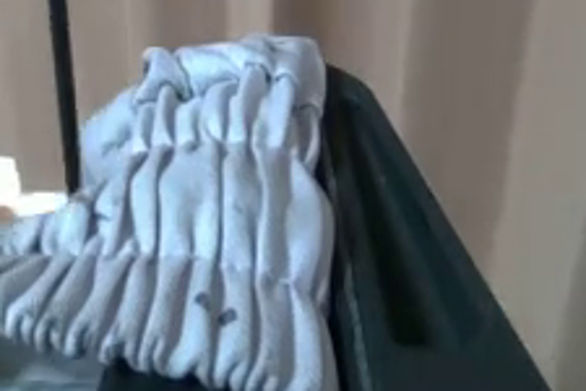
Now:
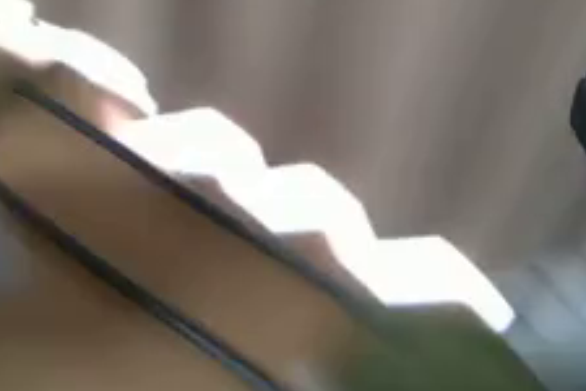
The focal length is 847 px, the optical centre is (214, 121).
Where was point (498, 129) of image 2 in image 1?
out of view
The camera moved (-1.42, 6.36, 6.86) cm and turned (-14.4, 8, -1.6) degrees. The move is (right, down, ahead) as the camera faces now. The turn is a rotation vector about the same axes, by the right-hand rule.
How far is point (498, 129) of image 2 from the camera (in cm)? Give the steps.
Same point in image 1: out of view, so can't triangulate
Depth by eye ≈ 86.8 cm
